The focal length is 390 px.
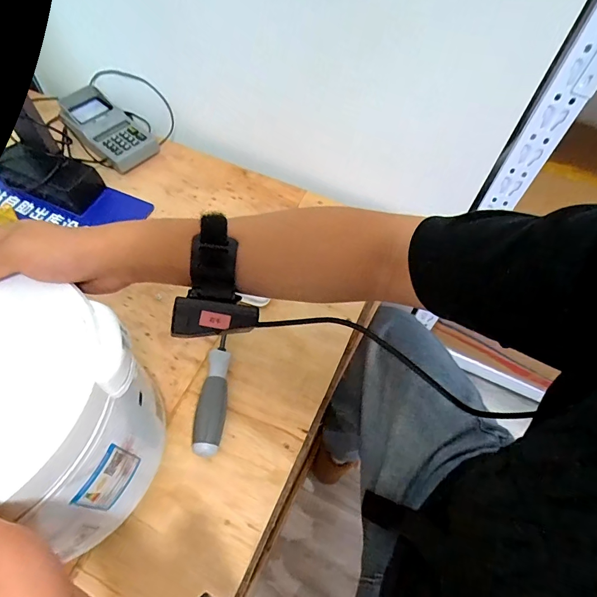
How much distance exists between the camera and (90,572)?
363 mm

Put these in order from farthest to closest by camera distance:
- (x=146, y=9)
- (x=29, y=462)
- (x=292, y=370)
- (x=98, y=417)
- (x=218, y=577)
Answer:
(x=146, y=9) > (x=292, y=370) > (x=218, y=577) > (x=98, y=417) > (x=29, y=462)

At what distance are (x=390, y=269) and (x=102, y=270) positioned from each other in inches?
8.75

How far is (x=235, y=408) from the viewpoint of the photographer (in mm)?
448

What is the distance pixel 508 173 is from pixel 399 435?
43.9 cm

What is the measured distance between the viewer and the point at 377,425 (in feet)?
1.942

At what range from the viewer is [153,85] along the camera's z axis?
633mm

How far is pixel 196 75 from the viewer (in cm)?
58.6

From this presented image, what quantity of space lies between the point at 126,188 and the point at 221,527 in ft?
1.662

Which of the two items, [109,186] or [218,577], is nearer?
[218,577]

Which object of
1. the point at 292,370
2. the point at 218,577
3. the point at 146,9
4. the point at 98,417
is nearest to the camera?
the point at 98,417

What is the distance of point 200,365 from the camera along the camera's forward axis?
0.475 meters

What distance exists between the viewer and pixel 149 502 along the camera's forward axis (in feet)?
1.291

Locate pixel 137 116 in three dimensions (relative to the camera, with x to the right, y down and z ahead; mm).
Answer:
(-285, -322, 698)

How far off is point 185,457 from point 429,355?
38.4 centimetres

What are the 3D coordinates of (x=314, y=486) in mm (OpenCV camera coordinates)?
(39, 463, 972)

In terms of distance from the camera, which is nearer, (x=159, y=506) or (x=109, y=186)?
(x=159, y=506)

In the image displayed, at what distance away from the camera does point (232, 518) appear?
0.387 meters

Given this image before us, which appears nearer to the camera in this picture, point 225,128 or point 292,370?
point 292,370

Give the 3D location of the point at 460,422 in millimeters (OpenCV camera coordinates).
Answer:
(215, 164, 522)

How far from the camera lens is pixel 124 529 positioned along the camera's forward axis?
0.382m

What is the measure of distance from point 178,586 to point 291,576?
0.651 metres

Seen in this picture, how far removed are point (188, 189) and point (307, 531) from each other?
812 mm
